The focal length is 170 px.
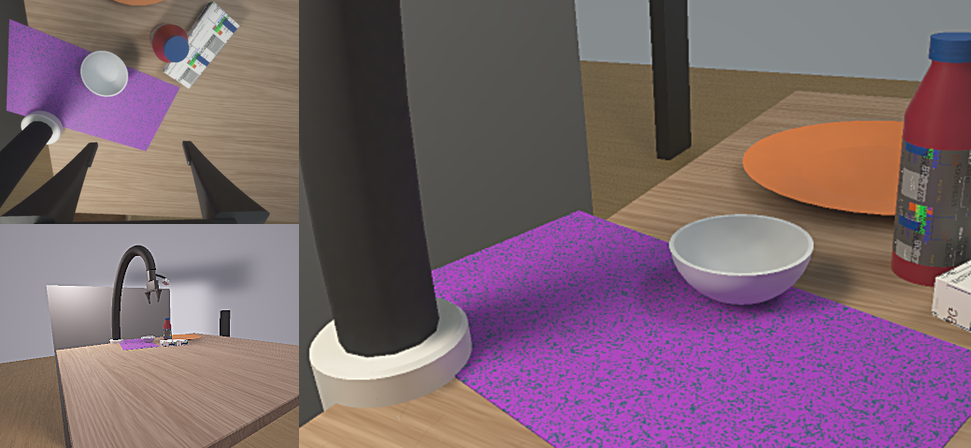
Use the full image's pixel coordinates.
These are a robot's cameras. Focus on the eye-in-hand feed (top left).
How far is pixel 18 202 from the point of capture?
1.952 meters

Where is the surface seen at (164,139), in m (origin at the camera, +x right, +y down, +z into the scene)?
(0.041, 0.077, 0.466)

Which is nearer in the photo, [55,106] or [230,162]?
[55,106]

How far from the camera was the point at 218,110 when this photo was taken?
42.9cm

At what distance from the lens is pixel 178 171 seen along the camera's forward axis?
530mm

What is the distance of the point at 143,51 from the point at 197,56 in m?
0.110

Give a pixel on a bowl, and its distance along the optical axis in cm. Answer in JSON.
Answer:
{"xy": [104, 73], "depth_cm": 36.5}

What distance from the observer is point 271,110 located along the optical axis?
0.436 metres

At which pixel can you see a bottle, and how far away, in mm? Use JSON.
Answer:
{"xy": [171, 45], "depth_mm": 199}

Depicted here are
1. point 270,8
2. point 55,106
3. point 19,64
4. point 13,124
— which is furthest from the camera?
point 13,124

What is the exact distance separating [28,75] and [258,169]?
0.690 metres

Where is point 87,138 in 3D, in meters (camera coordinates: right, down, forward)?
(-0.166, 0.071, 0.452)

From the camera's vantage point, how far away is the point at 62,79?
0.371 meters

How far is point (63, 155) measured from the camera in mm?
477

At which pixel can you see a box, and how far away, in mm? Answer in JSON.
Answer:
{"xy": [202, 44], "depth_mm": 325}

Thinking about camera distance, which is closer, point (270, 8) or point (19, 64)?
point (270, 8)

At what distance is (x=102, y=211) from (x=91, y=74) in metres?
0.511

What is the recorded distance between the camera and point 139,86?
387 mm

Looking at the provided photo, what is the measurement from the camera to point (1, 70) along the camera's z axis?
0.724 meters

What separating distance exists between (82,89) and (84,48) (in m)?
0.091
